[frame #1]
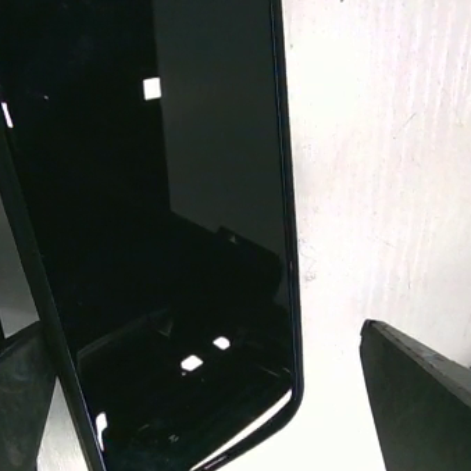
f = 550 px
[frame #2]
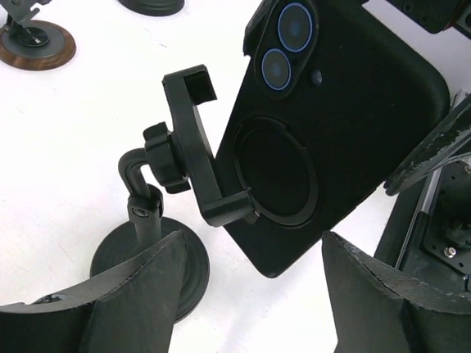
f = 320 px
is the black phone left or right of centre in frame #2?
right
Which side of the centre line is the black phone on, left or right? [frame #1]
left
